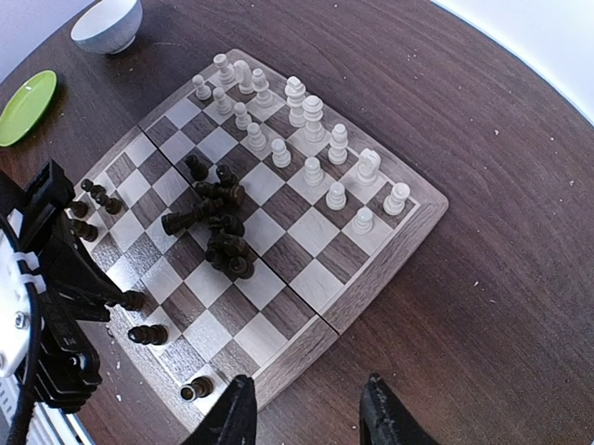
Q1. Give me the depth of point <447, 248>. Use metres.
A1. About 0.259 metres from the camera.

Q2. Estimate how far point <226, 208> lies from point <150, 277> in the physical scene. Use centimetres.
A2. Somewhere around 8.9 centimetres.

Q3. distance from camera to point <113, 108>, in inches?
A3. It's 13.5 inches away.

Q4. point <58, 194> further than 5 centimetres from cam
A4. yes

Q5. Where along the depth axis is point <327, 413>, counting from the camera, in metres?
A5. 0.222 metres.

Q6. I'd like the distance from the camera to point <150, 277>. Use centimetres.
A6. Approximately 24.2 centimetres.

